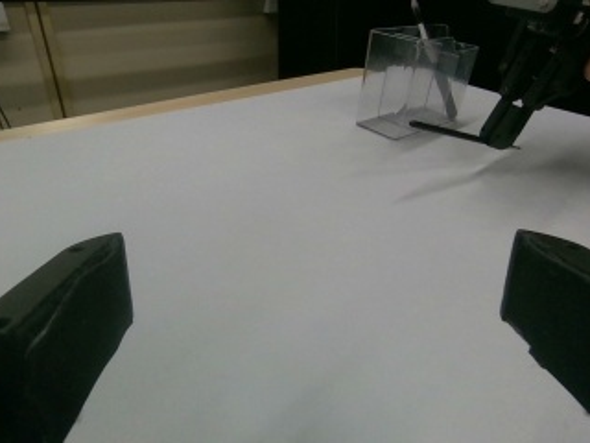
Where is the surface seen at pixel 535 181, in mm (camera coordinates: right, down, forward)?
(220, -36, 375)

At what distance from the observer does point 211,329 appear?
204mm

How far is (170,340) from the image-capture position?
19.6cm

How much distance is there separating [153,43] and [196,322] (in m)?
1.546

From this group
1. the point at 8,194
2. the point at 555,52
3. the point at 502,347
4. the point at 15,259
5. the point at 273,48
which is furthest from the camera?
the point at 273,48

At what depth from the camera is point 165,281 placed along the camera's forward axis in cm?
22.9

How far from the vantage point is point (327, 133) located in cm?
43.3

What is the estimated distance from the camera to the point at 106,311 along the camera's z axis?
0.258ft

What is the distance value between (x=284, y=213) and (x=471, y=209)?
0.151m

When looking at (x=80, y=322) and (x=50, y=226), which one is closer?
(x=80, y=322)

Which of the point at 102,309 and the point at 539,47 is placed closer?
the point at 102,309

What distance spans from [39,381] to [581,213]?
390 millimetres

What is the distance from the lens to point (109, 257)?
8.0 cm

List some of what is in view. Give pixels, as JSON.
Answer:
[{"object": "thin black rod", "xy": [445, 131]}, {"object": "clear plastic box", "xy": [401, 87]}]

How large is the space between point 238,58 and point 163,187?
5.346 ft

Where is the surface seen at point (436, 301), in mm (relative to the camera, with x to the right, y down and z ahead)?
(82, 47, 236)

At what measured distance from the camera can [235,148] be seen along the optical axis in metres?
0.387

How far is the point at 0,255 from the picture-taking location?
234 millimetres
